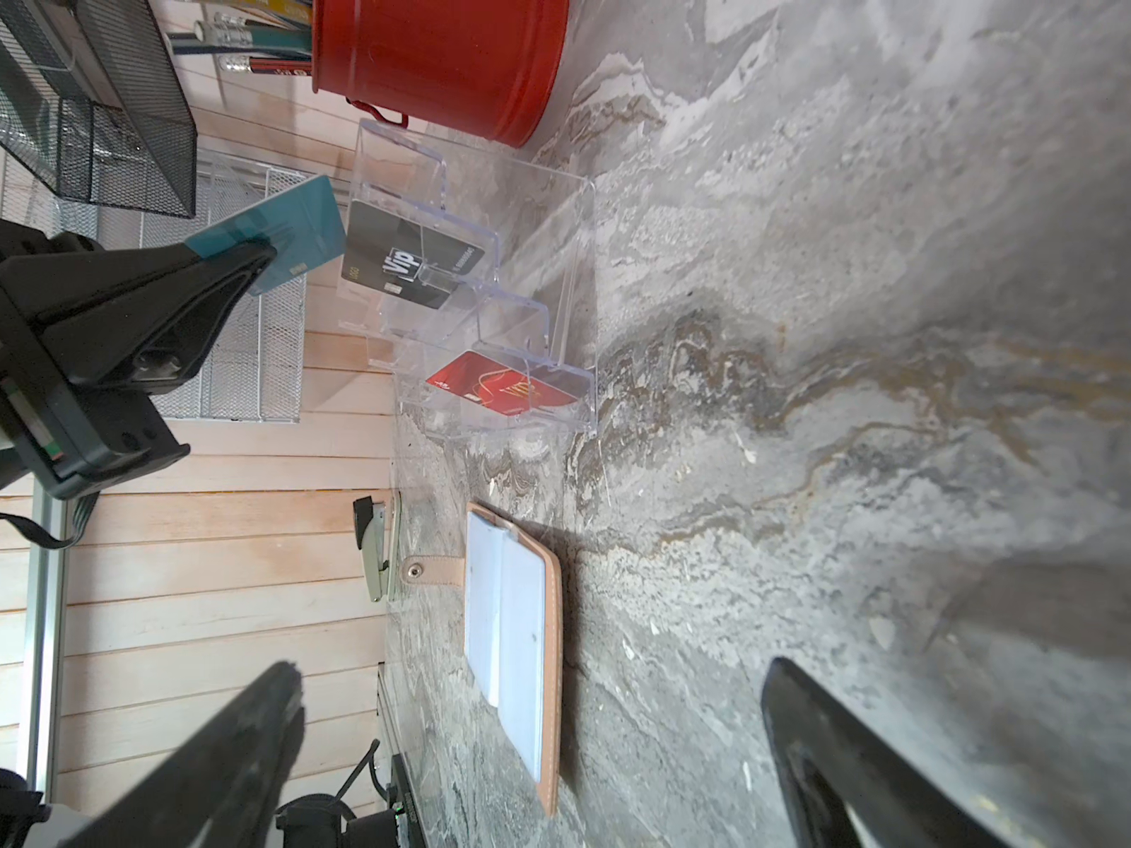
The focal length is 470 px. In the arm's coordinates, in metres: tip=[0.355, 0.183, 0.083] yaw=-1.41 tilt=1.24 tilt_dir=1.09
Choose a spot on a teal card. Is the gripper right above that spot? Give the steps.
Teal card: at (293, 220)
Spot straight below the gripper: (773, 639)
Gap right in the picture ≈ -0.107 m
Gap up in the picture ≈ 0.137 m
Picture right, in the arm's axes = (cos(yaw), sin(yaw)) = (cos(-1.41), sin(-1.41)) = (0.160, -0.987)
Picture up, in the arm's axes = (-sin(yaw), cos(yaw)) = (0.987, 0.160)
Move = gap right · picture right + gap up · picture up = -0.107 · (0.160, -0.987) + 0.137 · (0.987, 0.160) = (0.118, 0.128) m
New position = tip + move = (0.355, 0.183) + (0.118, 0.128) = (0.473, 0.311) m
Distance to move = √(0.118² + 0.128²) = 0.174 m
Lined up (within 0.02 m)? 0.174 ≥ 0.02, so no
